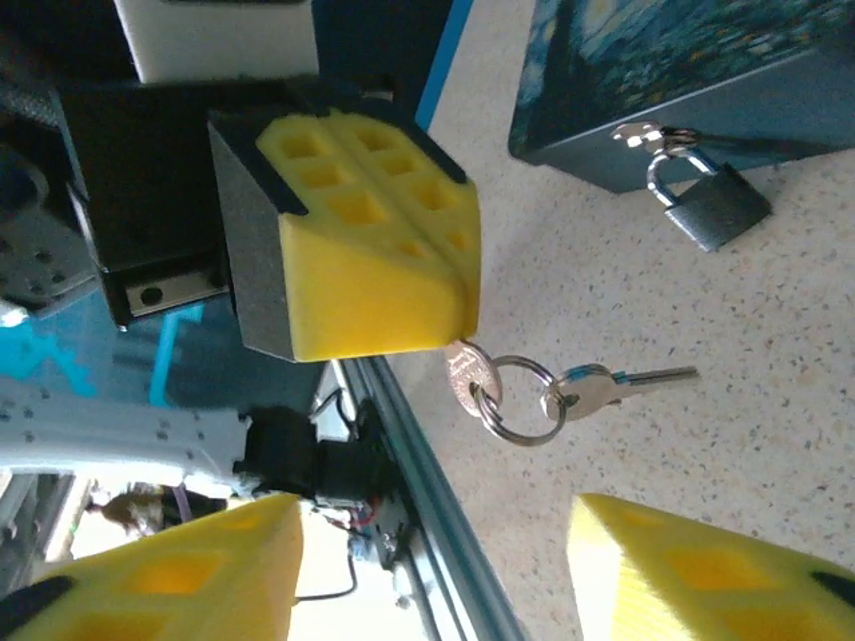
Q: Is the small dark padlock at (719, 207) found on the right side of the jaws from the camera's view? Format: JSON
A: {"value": true}
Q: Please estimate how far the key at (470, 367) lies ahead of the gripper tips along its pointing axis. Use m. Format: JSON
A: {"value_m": 0.027}
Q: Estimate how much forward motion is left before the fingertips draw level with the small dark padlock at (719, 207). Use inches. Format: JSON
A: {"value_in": 6.1}
